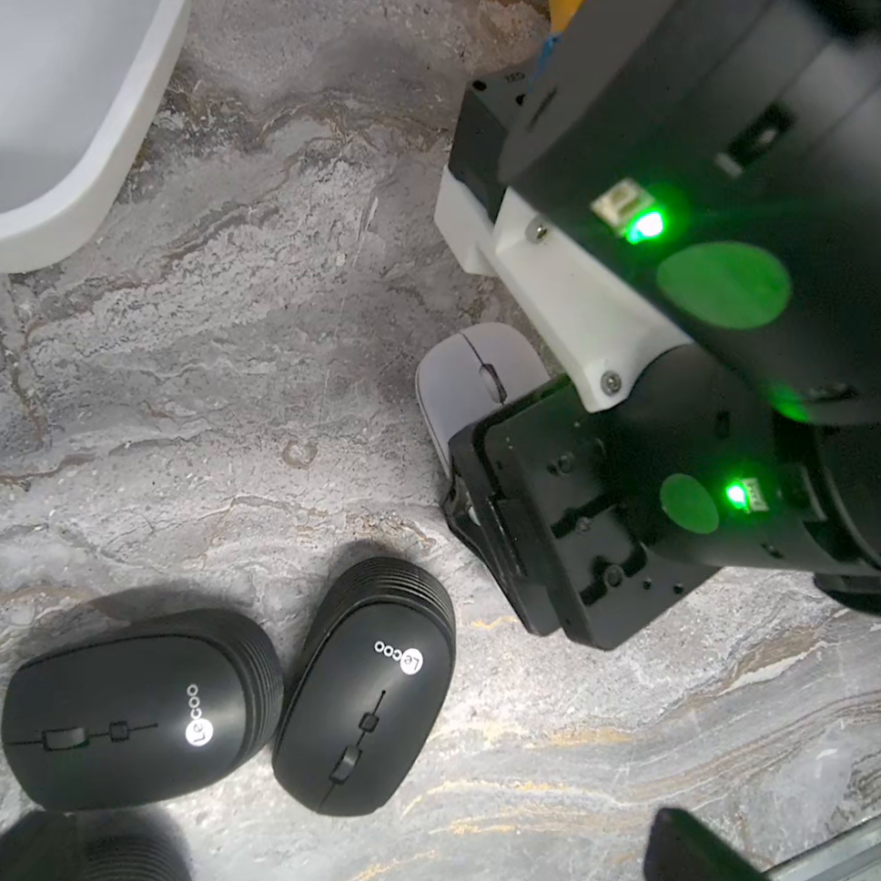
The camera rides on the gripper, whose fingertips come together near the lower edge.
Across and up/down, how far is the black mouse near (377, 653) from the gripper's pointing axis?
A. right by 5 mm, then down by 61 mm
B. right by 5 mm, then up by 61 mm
A.
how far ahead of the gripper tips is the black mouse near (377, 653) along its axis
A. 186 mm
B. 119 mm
B.
